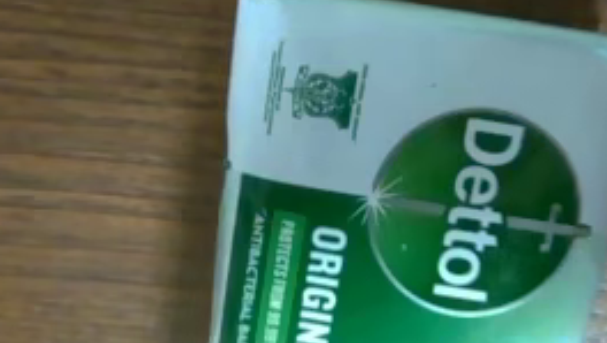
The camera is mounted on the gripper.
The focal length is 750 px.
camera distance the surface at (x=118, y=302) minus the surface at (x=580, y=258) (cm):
3.6
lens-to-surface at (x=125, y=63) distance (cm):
12.6
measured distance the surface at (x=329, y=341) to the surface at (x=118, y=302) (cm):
4.9
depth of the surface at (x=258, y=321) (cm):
10.4
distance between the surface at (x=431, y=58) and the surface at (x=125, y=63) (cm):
5.5
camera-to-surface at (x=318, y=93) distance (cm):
9.7
